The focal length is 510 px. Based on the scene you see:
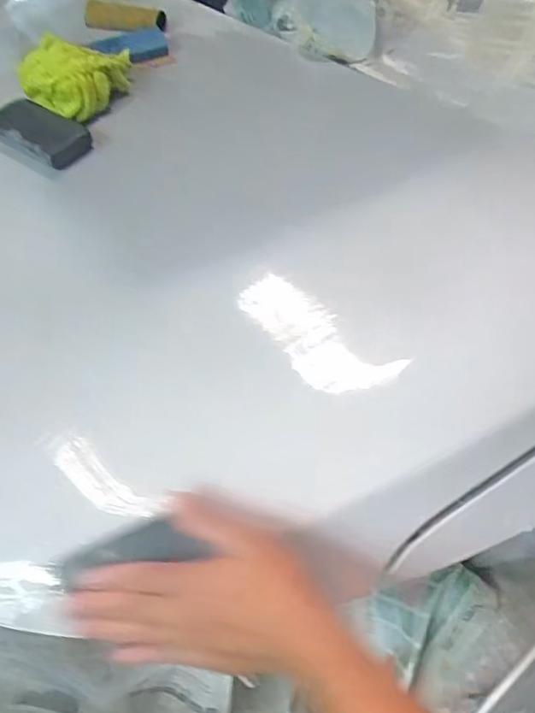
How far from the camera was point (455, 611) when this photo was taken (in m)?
0.499

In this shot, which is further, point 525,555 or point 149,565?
point 525,555

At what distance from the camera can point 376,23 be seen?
2.224 ft

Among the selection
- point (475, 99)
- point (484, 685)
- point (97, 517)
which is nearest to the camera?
point (484, 685)

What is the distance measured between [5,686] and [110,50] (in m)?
0.707

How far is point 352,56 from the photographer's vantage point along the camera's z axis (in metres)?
0.663

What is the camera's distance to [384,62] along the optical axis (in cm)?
66.8

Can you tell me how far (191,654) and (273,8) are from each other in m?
0.810

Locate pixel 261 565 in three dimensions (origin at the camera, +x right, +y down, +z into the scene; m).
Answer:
(-0.004, 0.143, 0.348)

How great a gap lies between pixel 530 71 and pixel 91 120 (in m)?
0.526

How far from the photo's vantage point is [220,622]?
340 mm

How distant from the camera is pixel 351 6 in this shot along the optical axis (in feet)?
2.200

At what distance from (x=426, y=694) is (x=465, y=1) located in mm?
835

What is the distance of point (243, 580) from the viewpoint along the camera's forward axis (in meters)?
0.343

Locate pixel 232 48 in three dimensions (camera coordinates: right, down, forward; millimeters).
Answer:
(-47, -417, 691)

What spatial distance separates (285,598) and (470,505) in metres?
0.173

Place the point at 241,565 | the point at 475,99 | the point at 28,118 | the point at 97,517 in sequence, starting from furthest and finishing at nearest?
the point at 97,517, the point at 475,99, the point at 28,118, the point at 241,565

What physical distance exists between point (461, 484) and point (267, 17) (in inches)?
27.99

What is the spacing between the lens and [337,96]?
0.661 m

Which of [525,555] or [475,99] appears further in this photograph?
[475,99]

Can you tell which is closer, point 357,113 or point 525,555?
point 525,555

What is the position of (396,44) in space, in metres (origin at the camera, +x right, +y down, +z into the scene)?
(0.172, -0.417, 0.681)

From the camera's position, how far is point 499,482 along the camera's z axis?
1.361 feet
